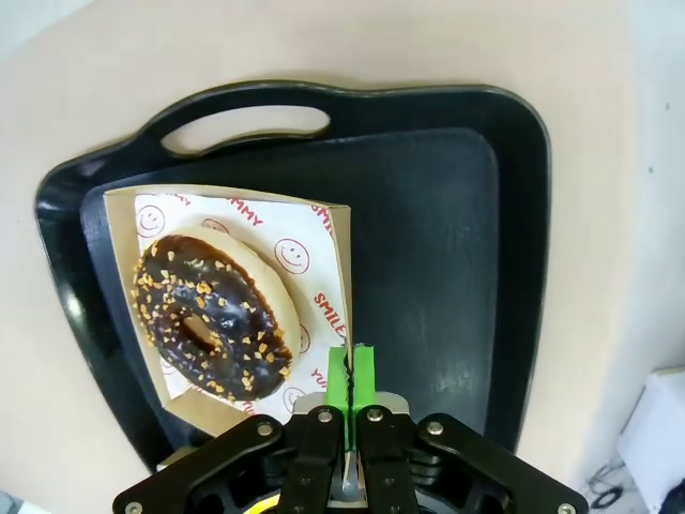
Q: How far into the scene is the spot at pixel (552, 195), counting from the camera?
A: 19.2 centimetres
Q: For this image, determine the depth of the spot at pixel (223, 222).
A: 15.1 centimetres
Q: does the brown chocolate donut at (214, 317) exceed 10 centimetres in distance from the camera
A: yes
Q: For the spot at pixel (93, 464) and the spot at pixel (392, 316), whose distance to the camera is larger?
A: the spot at pixel (93, 464)
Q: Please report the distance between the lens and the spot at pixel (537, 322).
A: 19.0 centimetres
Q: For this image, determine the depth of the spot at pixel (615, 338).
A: 22.5 centimetres
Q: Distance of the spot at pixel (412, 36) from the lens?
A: 16.7 centimetres
